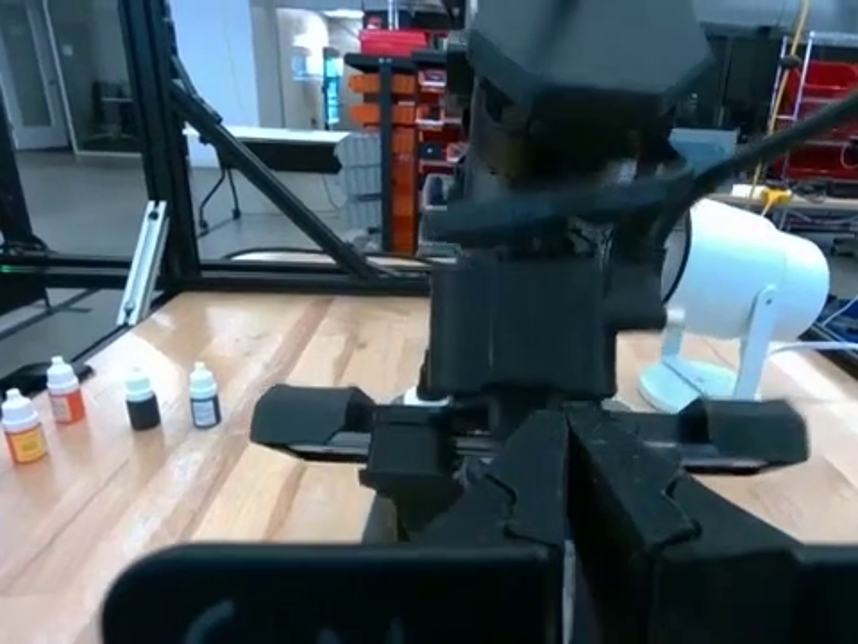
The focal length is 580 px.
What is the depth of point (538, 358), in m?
0.15
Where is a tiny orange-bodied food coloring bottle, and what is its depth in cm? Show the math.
Pixel: (22, 419)
Edges: (12, 388), (30, 459)
Size in the image = sqrt((30 - 12)^2 + (459 - 388)^2) = 73 px
Actual size: about 4.8 cm
Depth = focal length * actual size / size in the image = 580 * 4.8 / 73 = 38.1 cm
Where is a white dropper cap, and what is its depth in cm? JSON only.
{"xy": [204, 387], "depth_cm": 41.7}
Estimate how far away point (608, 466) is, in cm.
7.8
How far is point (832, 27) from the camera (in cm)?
407.9
